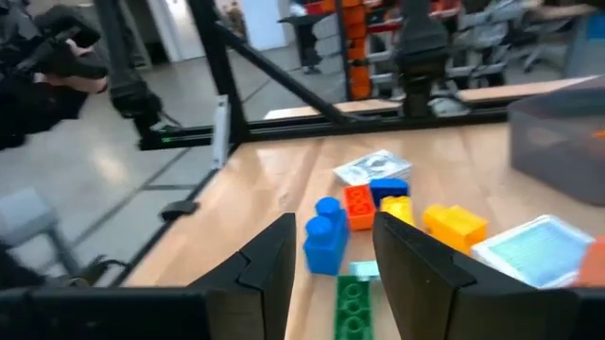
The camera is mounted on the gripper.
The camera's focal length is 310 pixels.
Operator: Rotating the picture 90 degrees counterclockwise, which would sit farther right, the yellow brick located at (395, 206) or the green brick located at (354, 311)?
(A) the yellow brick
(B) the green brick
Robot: B
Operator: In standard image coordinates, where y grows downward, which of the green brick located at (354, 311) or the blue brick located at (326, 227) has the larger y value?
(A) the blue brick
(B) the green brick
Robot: B
